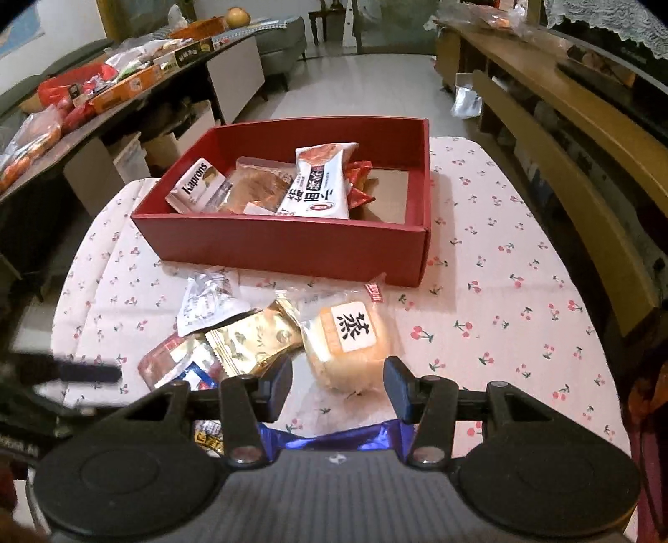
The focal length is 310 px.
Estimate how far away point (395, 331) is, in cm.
24.2
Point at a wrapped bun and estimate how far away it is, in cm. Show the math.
Position in the image: (351, 343)
Opposite edges: (340, 292), (359, 391)
Size in pixels = √((359 − 340)² + (391 − 292)²) = 101 px
Physical size ≈ 6.8 cm
Distance from the camera = focal length × physical size / size in pixels = 310 × 6.8 / 101 = 20.9 cm
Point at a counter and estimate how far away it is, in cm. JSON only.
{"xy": [501, 293], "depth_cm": 25.0}
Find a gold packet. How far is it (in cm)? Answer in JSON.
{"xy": [255, 338], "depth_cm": 23.2}
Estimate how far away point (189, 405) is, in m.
0.077
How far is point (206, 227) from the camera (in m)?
0.249
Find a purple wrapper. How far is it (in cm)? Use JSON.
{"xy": [334, 439], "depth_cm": 19.0}
